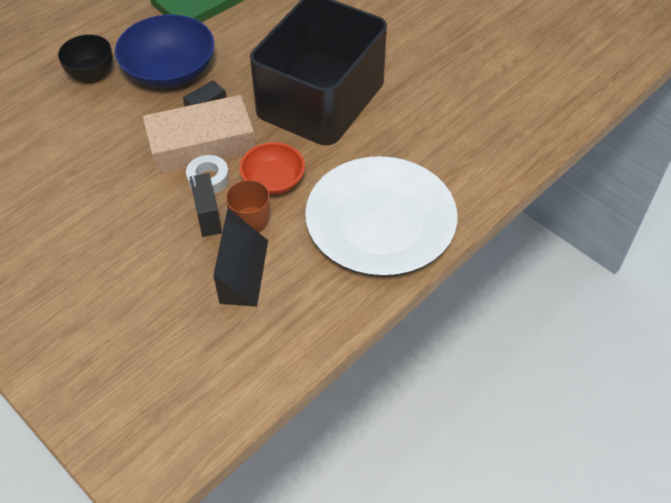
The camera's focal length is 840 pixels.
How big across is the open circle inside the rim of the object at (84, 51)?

About 7.8 cm.

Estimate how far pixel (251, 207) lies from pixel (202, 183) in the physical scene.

About 7.7 cm.

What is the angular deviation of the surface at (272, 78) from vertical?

About 0 deg.

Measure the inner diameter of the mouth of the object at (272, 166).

About 8.2 cm.

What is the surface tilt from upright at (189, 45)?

About 52 deg.

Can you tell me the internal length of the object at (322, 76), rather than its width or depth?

About 16.8 cm.

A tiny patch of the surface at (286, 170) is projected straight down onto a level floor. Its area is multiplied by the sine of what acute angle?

About 89 deg.

